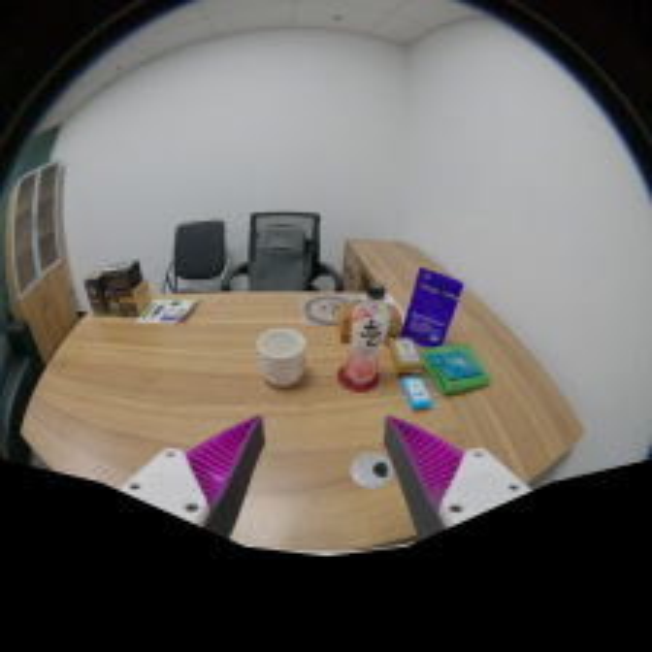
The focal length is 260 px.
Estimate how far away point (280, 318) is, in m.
0.709
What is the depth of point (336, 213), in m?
1.742
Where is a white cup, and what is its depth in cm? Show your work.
Pixel: (283, 362)
Edge pixels: (260, 358), (304, 358)
Size in the image = 304 − 260 = 44 px
True size ≈ 7.9 cm
Distance from the camera = focal length × true size / size in the image = 260 × 7.9 / 44 = 46.7 cm
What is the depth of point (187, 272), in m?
1.510
